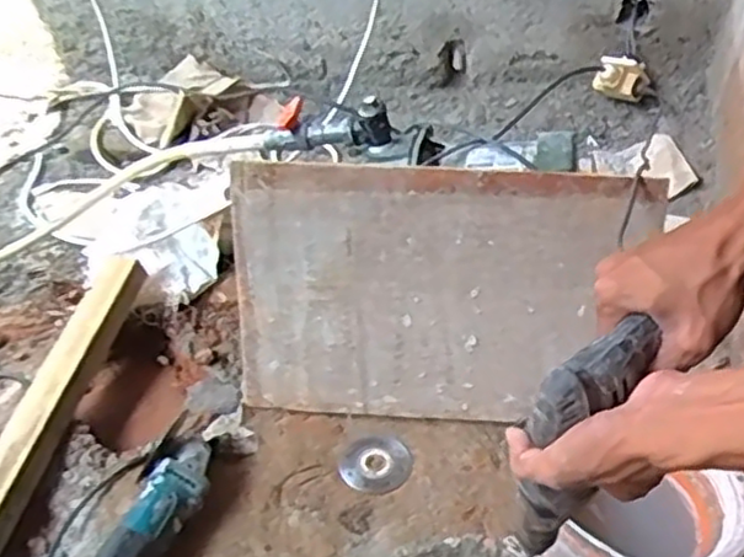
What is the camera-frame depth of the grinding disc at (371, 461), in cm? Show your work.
Edges: (337, 464), (413, 464)
Real size parallel to the image plane ≈ 10.0 cm
Size in pixels = 413 − 337 = 76 px
Focal length ≈ 790 px
Depth = focal length × real size / size in pixels = 790 × 10.0 / 76 = 103.9 cm
